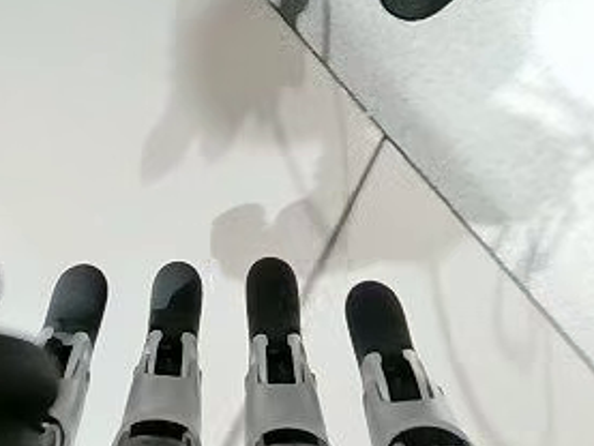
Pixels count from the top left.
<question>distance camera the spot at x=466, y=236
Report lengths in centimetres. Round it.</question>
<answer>51</answer>
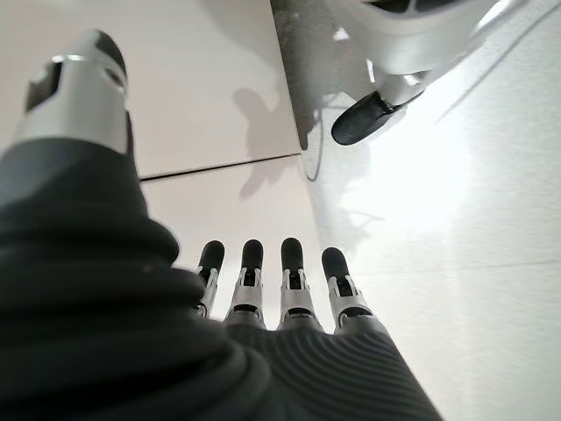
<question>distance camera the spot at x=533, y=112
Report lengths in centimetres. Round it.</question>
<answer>46</answer>
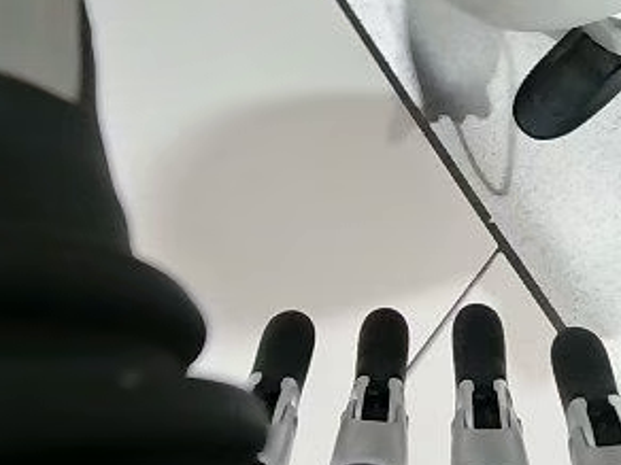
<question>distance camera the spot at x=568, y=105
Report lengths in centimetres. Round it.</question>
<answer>50</answer>
